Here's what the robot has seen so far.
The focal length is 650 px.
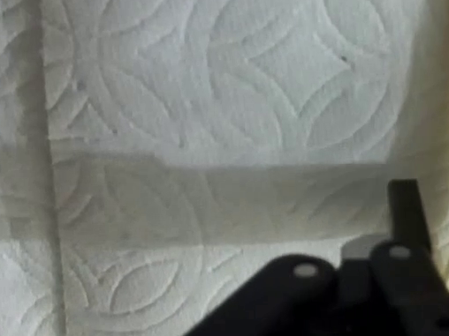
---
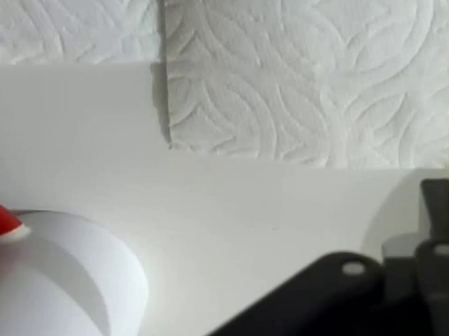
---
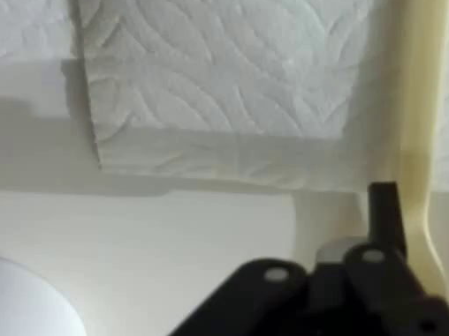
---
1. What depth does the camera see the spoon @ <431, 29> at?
16.0 cm.
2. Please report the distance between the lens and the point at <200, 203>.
20.4 cm.
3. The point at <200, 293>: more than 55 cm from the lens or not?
No.
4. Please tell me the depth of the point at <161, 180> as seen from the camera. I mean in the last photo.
20.1 cm.
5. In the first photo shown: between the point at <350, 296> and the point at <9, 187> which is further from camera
The point at <9, 187>.
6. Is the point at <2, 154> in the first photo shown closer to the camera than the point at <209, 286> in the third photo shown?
Yes.
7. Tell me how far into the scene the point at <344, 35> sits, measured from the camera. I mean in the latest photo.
16.6 cm.
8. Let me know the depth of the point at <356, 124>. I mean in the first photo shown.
16.9 cm.
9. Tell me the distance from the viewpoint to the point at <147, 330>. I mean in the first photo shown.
20.1 cm.
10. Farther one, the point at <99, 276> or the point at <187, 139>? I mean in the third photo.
The point at <99, 276>.
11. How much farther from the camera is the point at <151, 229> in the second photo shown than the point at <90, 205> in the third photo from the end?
9.1 cm.
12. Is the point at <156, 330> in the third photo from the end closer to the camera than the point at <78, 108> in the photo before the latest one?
Yes.
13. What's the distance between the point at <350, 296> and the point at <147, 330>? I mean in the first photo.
9.5 cm.
